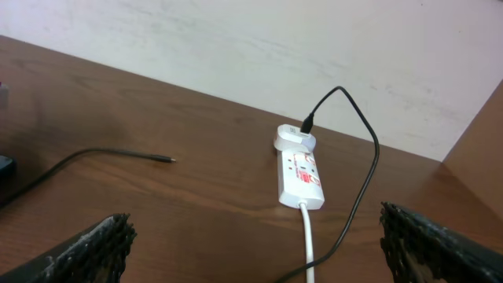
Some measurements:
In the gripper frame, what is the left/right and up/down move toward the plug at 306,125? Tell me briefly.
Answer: Shift 3.8 inches to the right and 3.6 inches down.
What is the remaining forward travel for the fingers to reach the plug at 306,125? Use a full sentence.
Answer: The forward distance from the fingertips along the gripper's axis to the plug at 306,125 is 13.7 inches.
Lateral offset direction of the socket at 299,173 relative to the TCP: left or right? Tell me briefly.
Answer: Measured against the claw, the socket at 299,173 lies right.
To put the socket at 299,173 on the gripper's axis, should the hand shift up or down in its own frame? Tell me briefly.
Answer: Move down.
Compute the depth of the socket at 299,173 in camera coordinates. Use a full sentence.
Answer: In this image, the depth of the socket at 299,173 is roughly 15.0 inches.
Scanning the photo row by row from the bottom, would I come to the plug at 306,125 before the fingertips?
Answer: No.
